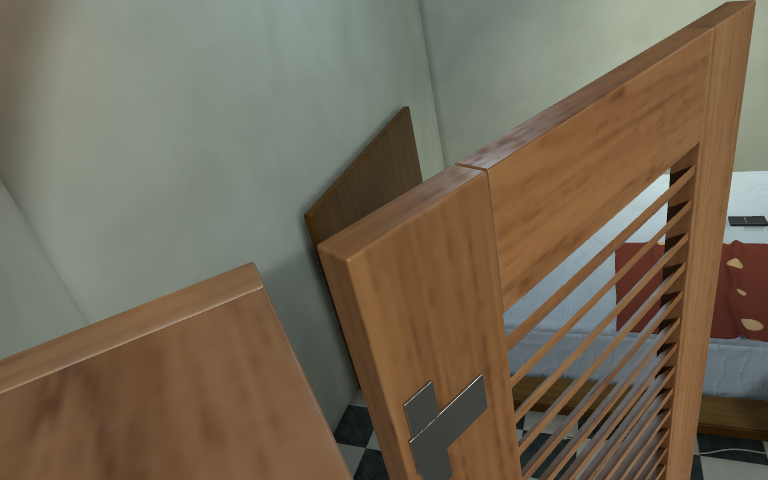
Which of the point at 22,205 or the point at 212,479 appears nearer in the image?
the point at 212,479

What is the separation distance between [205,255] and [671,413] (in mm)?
1412

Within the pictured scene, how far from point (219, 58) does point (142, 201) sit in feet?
1.847

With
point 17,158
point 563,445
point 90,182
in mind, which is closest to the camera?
point 17,158

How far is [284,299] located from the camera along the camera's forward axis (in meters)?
2.018

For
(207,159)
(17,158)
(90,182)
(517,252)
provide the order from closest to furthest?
(517,252) < (17,158) < (90,182) < (207,159)

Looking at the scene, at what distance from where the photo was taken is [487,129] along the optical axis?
12.245 feet

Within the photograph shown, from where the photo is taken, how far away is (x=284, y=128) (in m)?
2.011

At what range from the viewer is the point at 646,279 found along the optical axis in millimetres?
341

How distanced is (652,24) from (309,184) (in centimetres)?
231.4

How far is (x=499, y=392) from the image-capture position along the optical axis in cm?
24.7

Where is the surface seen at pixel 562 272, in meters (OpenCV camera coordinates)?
(0.769, 0.140, 2.253)

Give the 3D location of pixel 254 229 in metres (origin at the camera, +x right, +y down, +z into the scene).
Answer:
(-0.456, -0.037, 1.843)

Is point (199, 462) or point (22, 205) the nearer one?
point (199, 462)

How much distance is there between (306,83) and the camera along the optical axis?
2156mm

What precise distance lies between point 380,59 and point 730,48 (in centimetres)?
268.7

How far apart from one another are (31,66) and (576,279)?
1271mm

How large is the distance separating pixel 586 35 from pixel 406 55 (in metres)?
1.107

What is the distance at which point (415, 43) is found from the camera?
3383 millimetres

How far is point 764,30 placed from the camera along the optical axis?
2.894 meters

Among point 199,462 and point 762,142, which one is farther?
point 762,142

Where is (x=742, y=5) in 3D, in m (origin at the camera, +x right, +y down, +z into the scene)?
(0.227, -0.149, 0.331)

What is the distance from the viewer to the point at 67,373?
0.450ft
